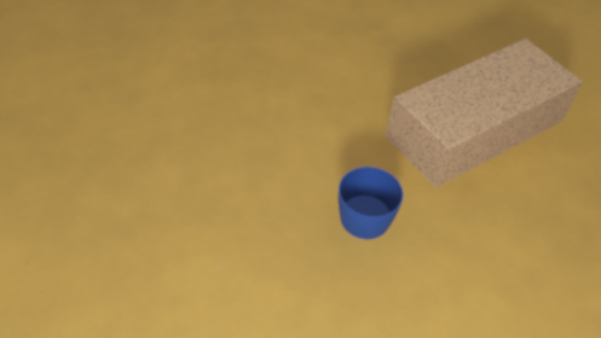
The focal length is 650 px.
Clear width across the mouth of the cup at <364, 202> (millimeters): 43
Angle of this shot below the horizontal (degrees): 49
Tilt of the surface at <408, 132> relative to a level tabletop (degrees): 90
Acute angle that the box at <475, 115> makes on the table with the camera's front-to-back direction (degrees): 54
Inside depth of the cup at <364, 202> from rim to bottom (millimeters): 28
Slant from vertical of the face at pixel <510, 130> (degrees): 0
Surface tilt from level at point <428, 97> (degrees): 0
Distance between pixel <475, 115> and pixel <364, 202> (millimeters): 106
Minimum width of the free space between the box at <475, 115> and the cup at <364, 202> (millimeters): 41
